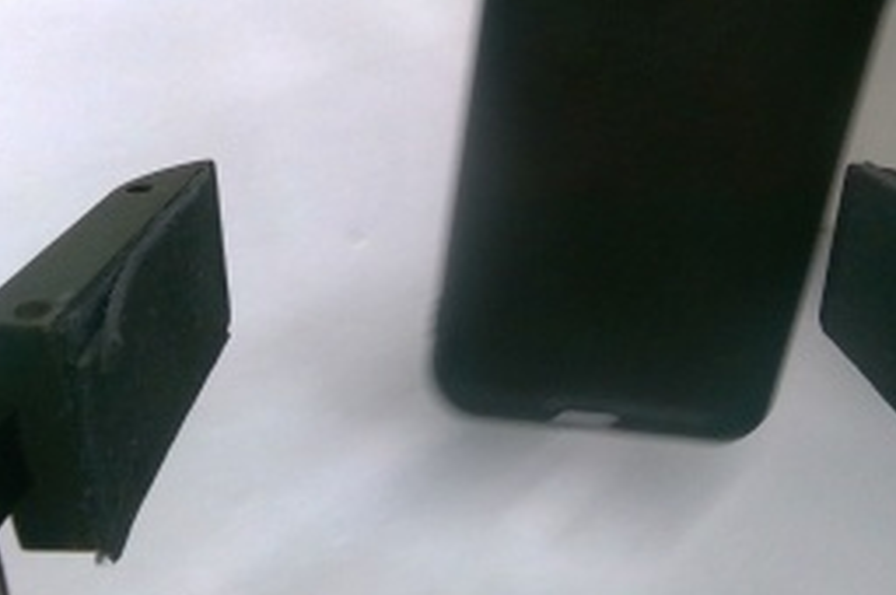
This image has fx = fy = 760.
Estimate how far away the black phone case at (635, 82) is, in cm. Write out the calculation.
True size: about 7.3 cm
Edges: (479, 59), (849, 114)
Size in the image = sqrt((849 - 479)^2 + (114 - 59)^2) = 374 px
Depth = focal length * true size / size in the image = 760 * 7.3 / 374 = 14.8 cm
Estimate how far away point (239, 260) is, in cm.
21.4
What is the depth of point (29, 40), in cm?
24.0
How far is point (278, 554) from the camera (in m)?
0.17
